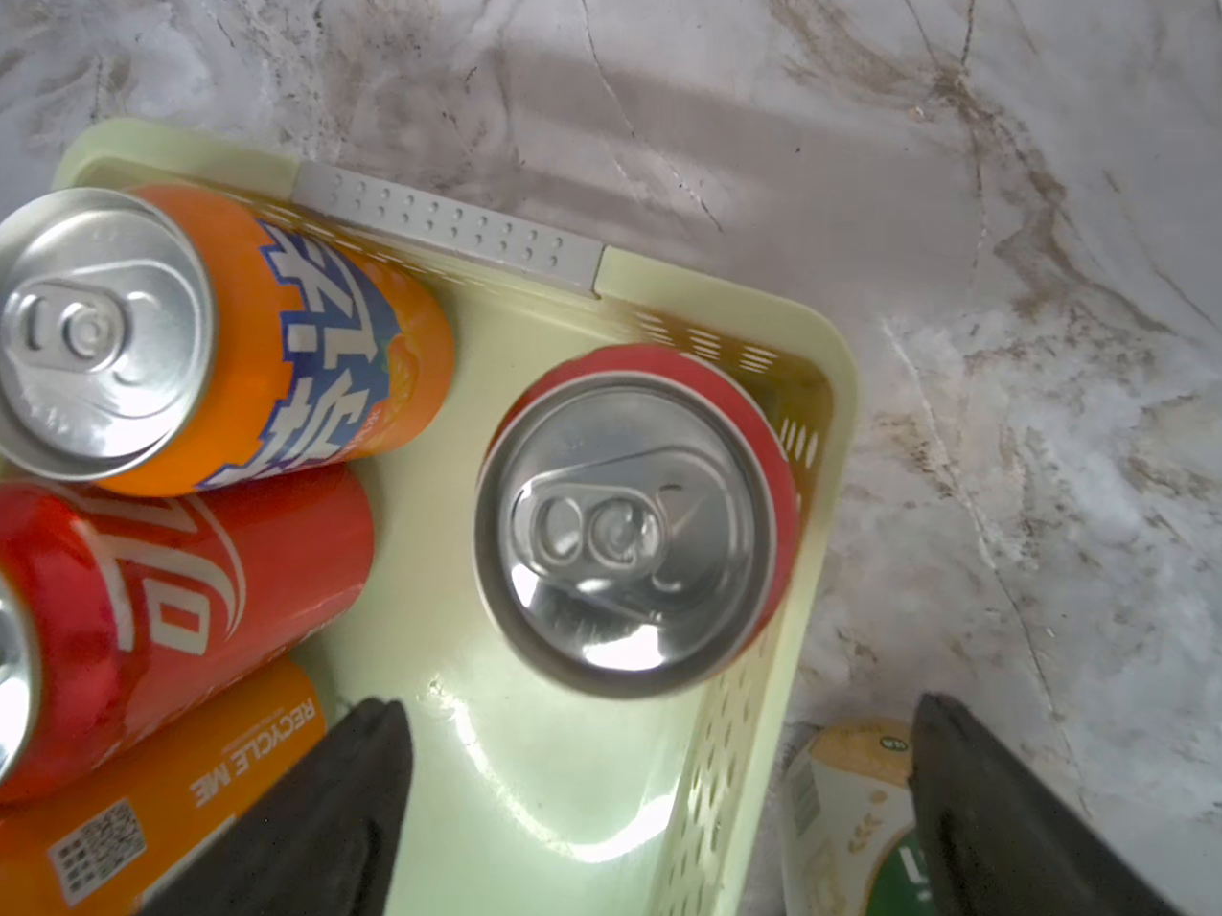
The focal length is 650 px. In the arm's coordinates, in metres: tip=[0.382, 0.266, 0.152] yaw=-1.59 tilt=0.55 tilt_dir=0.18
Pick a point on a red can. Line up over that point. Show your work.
Red can: at (25, 627)
Spot straight below the gripper: (677, 681)
Offset right in the image ≈ -0.125 m
Offset up in the image ≈ 0.005 m
Image right, in the arm's axes = (cos(yaw), sin(yaw)) = (cos(-1.59), sin(-1.59)) = (-0.019, -1.000)
Image up, in the arm's axes = (-sin(yaw), cos(yaw)) = (1.000, -0.019)
Move = offset right × image right + offset up × image up = -0.125 × (-0.019, -1.000) + 0.005 × (1.000, -0.019) = (0.007, 0.125) m
Target = tip + move = (0.382, 0.266) + (0.007, 0.125) = (0.389, 0.391) m
Length of the move = √(0.007² + 0.125²) = 0.125 m
Lined up already (within 0.02 m)? 0.125 ≥ 0.02, so no
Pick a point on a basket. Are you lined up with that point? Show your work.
Basket: at (581, 814)
Spot straight below the gripper: (677, 681)
Offset right in the image ≈ -0.046 m
Offset up in the image ≈ -0.088 m
Image right, in the arm's axes = (cos(yaw), sin(yaw)) = (cos(-1.59), sin(-1.59)) = (-0.019, -1.000)
Image up, in the arm's axes = (-sin(yaw), cos(yaw)) = (1.000, -0.019)
Move = offset right × image right + offset up × image up = -0.046 × (-0.019, -1.000) + (-0.088) × (1.000, -0.019) = (-0.087, 0.048) m
Target = tip + move = (0.382, 0.266) + (-0.087, 0.048) = (0.295, 0.314) m
Length of the move = √((-0.087)² + 0.048²) = 0.099 m
Lined up (within 0.02 m)? 0.099 ≥ 0.02, so no
